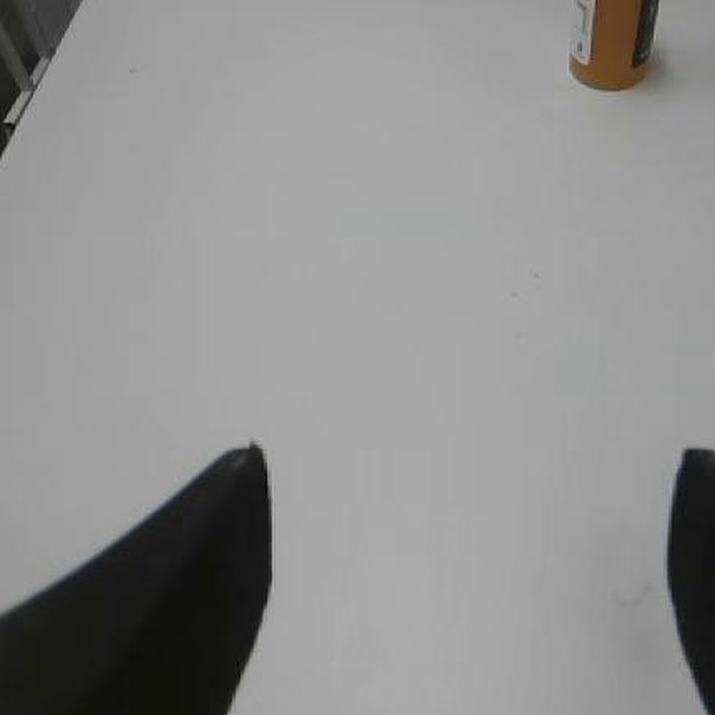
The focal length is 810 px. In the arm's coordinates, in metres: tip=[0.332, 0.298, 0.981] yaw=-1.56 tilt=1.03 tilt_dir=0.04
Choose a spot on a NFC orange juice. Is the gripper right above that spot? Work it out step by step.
NFC orange juice: at (621, 0)
Where the gripper would land: below the picture
Error right in the picture ≈ 0.088 m
Error up in the picture ≈ 0.387 m
Picture right, in the arm's axes = (cos(yaw), sin(yaw)) = (cos(-1.56), sin(-1.56)) = (0.011, -1.000)
Picture up, in the arm's axes = (-sin(yaw), cos(yaw)) = (1.000, 0.011)
Move = error right * picture right + error up * picture up = 0.088 * (0.011, -1.000) + 0.387 * (1.000, 0.011) = (0.388, -0.084) m
New position = tip + move = (0.332, 0.298) + (0.388, -0.084) = (0.720, 0.214) m
Length of the move = sqrt(0.388^2 + (-0.084)^2) = 0.397 m
Lined up (within 0.02 m)? 0.397 >= 0.02, so no
